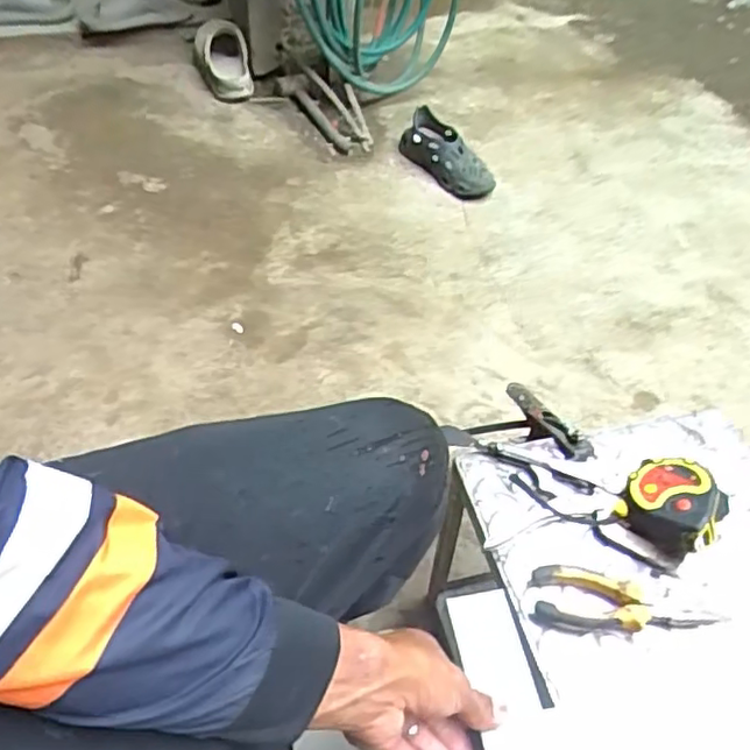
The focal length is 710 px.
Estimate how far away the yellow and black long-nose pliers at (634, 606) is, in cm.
59.7
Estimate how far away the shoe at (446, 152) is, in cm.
158.5
